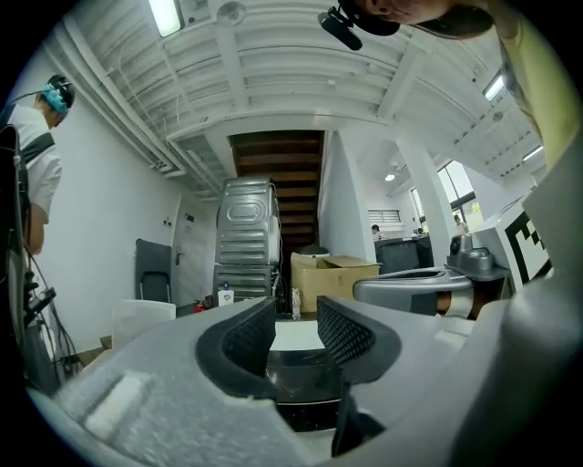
Judging from the image, how far is the spot at pixel (266, 170) from the white bottle at (225, 297)? Roughly is fine.
=> 1.8 m
dist the spot at pixel (314, 254) to the spot at pixel (280, 187)? Roughly is fine.
=> 1.2 m
closest to cam between the white bottle at (225, 297) and the spot at pixel (176, 195)?
=> the white bottle at (225, 297)
The spot at pixel (406, 259) is it farther from camera than the spot at pixel (182, 246)? True or false?
=> false
